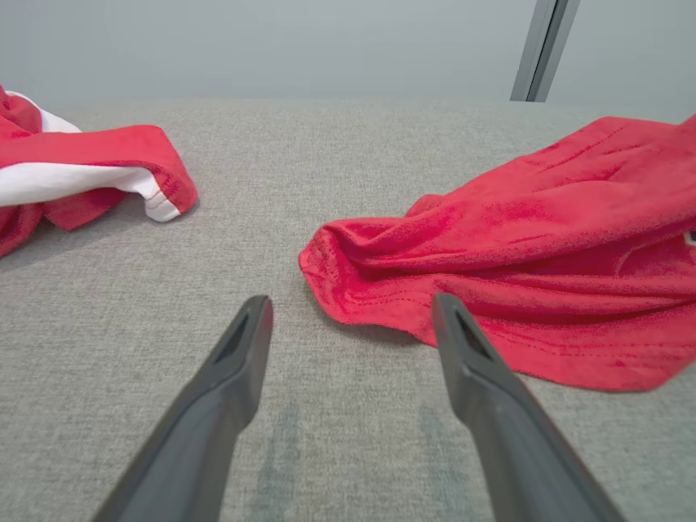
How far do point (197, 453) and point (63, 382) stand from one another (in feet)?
0.352

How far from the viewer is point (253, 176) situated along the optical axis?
24.1 cm

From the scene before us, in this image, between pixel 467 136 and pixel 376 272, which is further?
pixel 467 136

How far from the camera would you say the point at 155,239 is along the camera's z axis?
0.197 m

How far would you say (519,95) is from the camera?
0.658 metres

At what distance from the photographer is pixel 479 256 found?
0.150 meters

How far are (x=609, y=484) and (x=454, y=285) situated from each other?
0.264ft

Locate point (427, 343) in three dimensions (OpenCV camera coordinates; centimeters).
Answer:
(3.0, 3.2, 15.1)

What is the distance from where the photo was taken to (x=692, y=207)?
140 mm

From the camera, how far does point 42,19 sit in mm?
574

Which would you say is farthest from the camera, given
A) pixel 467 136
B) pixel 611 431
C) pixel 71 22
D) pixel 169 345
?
pixel 71 22

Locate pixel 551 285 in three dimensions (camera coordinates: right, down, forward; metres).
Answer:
(0.078, 0.009, 0.149)

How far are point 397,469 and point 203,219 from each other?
15.3cm

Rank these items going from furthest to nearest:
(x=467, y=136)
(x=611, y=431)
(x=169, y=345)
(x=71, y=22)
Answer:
1. (x=71, y=22)
2. (x=467, y=136)
3. (x=169, y=345)
4. (x=611, y=431)

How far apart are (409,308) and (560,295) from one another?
0.058 metres

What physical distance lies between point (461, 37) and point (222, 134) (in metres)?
0.469

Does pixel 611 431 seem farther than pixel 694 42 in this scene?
No

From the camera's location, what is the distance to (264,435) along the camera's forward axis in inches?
5.01

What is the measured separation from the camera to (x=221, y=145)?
0.277 m

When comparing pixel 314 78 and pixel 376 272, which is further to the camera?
pixel 314 78

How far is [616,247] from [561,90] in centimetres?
63.9

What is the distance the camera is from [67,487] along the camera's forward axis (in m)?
0.117

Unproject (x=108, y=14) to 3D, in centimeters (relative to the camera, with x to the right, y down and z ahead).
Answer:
(-33.8, -34.9, 57.1)
